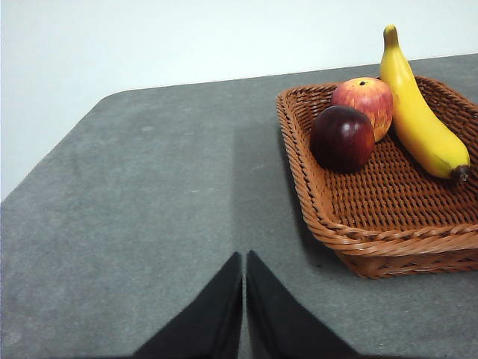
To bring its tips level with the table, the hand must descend 11.6 cm.
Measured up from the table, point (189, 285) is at 0.0 cm.
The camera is 20.8 cm above the table.
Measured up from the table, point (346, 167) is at 2.3 cm.
